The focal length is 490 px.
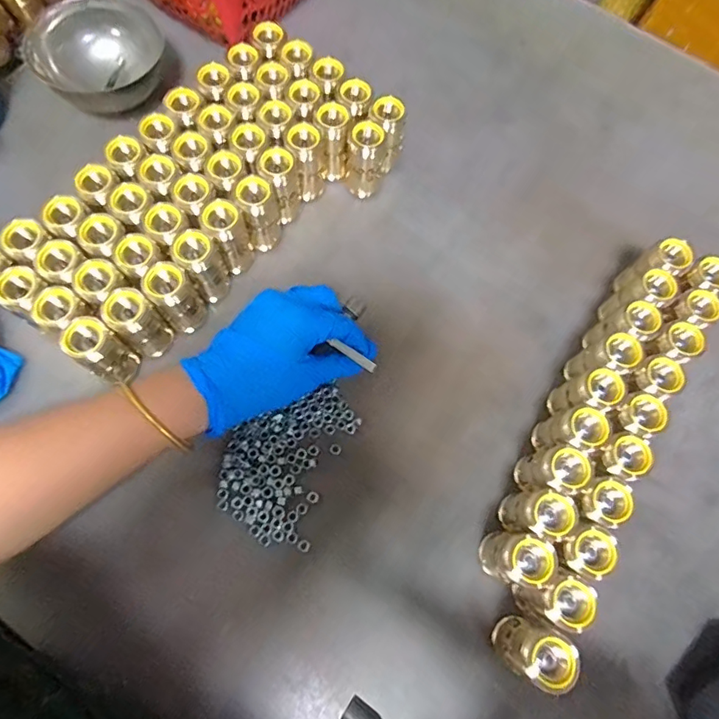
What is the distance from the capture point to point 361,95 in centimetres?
40.0

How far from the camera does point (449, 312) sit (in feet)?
1.349

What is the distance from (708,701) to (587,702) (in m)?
0.079

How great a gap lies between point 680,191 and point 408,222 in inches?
9.78

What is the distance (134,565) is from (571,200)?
46.3 centimetres

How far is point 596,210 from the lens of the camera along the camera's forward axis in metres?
0.444

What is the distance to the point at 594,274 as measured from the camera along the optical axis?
1.391ft

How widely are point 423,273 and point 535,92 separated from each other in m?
0.237

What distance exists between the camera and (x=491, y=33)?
512 millimetres

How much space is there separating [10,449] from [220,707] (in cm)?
20.7

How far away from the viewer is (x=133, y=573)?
0.321m

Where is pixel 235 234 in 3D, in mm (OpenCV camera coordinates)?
(-96, -97, 379)

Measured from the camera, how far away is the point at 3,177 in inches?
16.89

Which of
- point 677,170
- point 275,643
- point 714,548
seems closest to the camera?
point 275,643

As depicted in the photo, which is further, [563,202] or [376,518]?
[563,202]

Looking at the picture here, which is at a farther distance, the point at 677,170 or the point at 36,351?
the point at 677,170

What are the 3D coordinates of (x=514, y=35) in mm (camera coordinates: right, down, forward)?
(163, -342, 514)

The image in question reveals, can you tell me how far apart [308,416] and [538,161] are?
0.325 metres

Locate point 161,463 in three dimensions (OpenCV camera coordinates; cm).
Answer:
(-14.5, 7.6, 35.6)

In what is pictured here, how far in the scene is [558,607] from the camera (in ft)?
1.013

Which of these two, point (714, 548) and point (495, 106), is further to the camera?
point (495, 106)

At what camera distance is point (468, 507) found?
36.6 cm

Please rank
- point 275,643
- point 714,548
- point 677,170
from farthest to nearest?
1. point 677,170
2. point 714,548
3. point 275,643
